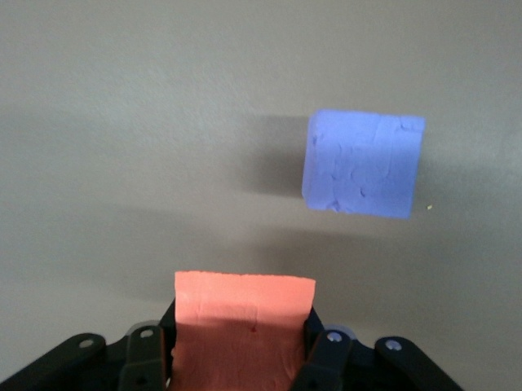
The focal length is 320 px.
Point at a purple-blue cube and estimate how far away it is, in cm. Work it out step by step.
Pixel: (361, 160)
Opposite edges: (357, 213), (368, 112)
Size in the image = sqrt((368 - 357)^2 + (213 - 112)^2) = 102 px
True size ≈ 5.8 cm
Depth = focal length * true size / size in the image = 320 * 5.8 / 102 = 18.2 cm
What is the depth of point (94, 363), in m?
0.102
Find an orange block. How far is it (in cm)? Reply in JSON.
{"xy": [240, 322], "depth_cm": 12.9}
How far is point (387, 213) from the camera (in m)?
0.187
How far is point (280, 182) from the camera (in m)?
0.247
